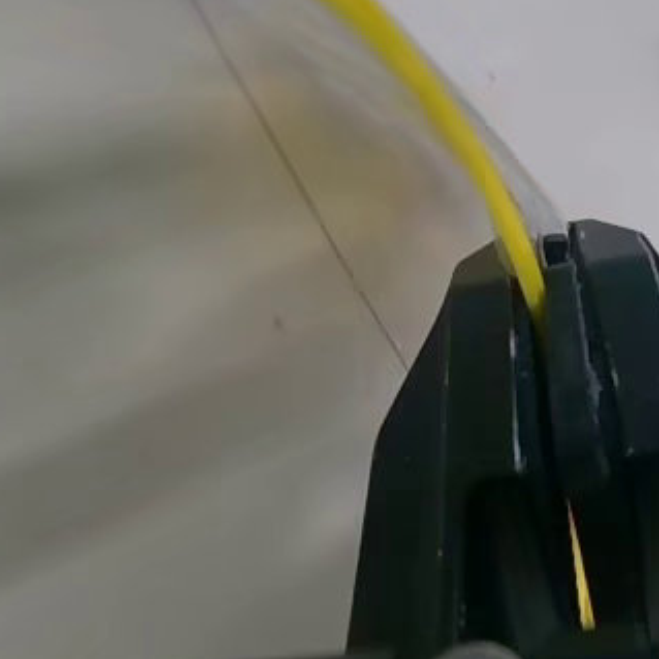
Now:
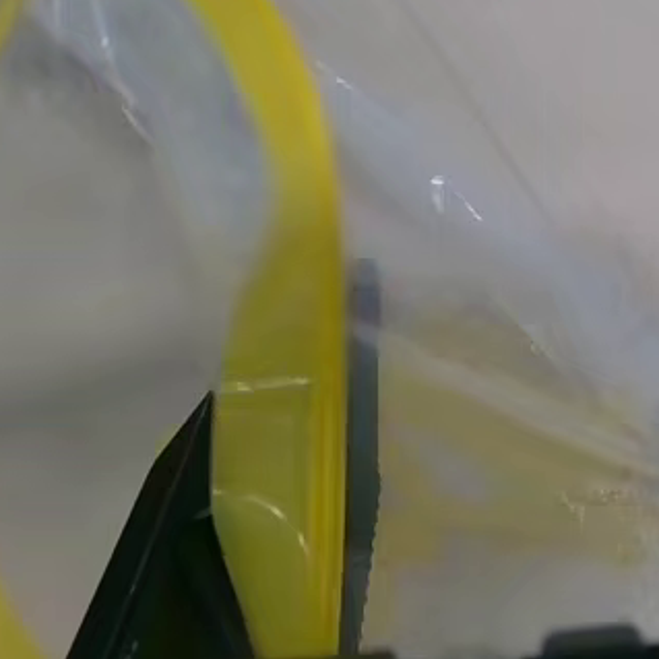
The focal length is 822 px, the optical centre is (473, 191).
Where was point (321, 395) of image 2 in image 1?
moved
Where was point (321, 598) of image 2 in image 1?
moved
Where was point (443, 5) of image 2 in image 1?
out of view
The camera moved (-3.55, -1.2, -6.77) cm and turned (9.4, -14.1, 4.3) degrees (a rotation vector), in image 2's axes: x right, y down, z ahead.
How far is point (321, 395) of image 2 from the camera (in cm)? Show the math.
In image 1: it moved, so can't triangulate
Depth by eye ≈ 7.5 cm
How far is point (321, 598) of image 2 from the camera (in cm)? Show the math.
In image 1: it moved, so can't triangulate
Depth by eye ≈ 6.7 cm
